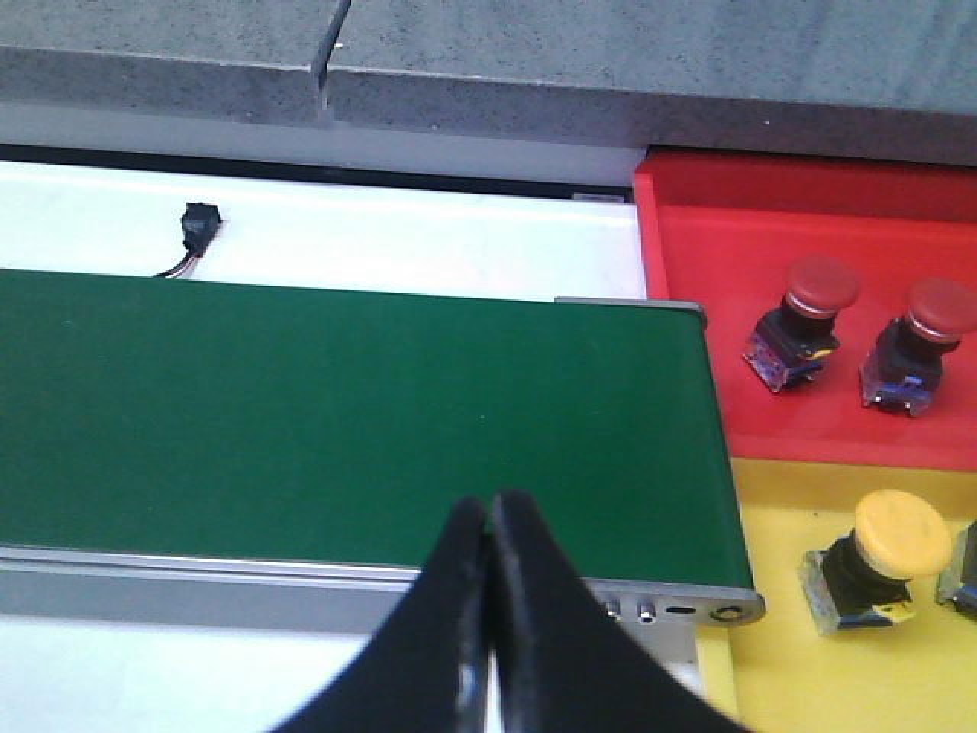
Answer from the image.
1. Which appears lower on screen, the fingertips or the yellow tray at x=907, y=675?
The yellow tray at x=907, y=675 is lower in the shot.
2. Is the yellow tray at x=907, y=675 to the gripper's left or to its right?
To bring the tool in line with the yellow tray at x=907, y=675, nudge it right.
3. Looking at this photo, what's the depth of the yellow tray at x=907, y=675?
Along the camera's viewing axis, the yellow tray at x=907, y=675 is 339 millimetres out.
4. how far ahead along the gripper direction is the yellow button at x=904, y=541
The approach depth from the fingertips to the yellow button at x=904, y=541 is about 157 millimetres.
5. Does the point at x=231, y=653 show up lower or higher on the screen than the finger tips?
The point at x=231, y=653 is lower in the 2D image.
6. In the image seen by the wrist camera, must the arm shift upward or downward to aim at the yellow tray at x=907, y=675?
To be aimed dead at the yellow tray at x=907, y=675, I should move in my camera view down.
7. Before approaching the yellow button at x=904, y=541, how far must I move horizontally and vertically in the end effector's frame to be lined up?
Aligning the claw with the yellow button at x=904, y=541 in the gripper's own frame takes 162 millimetres right and 105 millimetres down.
